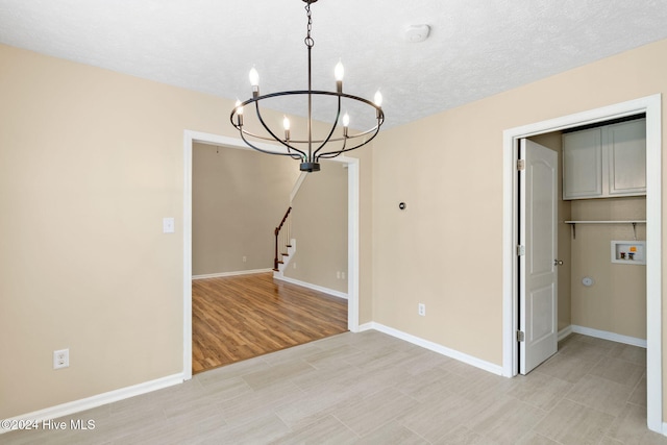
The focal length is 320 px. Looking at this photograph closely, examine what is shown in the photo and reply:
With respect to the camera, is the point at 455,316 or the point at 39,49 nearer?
the point at 39,49

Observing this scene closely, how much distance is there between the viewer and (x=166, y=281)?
107 inches

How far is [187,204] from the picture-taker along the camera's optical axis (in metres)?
2.80

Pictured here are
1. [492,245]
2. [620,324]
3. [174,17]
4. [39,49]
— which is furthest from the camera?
[620,324]

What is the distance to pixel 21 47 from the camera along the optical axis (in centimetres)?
215

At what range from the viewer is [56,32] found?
1978mm

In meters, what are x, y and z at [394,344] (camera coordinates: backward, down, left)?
(-3.62, 1.36, -0.68)

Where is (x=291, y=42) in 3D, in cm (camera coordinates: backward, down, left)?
(-206, -115, 27)

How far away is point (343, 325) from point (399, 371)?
54.1 inches

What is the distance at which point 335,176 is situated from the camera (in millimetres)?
5852

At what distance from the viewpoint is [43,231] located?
2.24 metres

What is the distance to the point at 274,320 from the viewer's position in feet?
14.7

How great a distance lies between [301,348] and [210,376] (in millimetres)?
985

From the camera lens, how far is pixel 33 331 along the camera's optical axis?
7.25ft

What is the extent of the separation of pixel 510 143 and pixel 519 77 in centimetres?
53

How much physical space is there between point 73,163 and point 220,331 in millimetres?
2487

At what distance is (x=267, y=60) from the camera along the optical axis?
2287 mm

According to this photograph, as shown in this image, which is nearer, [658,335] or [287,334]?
[658,335]

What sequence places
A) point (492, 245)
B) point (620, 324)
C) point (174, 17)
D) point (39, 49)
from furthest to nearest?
point (620, 324), point (492, 245), point (39, 49), point (174, 17)

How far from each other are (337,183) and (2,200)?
4.35 meters

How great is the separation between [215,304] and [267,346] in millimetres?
2115

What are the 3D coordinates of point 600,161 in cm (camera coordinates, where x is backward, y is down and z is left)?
(-362, -69, -299)

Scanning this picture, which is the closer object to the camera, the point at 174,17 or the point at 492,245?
the point at 174,17
